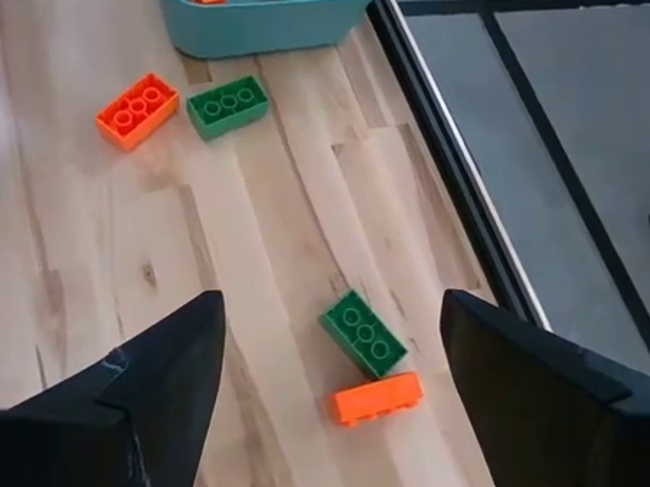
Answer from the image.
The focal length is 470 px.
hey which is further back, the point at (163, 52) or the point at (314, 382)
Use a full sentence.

Of the point at (163, 52) and the point at (314, 382), the one farther from the camera is the point at (163, 52).

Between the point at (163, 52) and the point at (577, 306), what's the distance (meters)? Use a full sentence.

A string stretched from the point at (163, 52) to the point at (577, 306) would measure 1.443 meters.

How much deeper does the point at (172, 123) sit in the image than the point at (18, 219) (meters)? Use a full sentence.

The point at (172, 123) sits deeper in the scene than the point at (18, 219), by 0.060 meters.

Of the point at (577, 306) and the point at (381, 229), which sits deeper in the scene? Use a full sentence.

Comparing the point at (577, 306) with the point at (381, 229), the object at greater depth is the point at (577, 306).

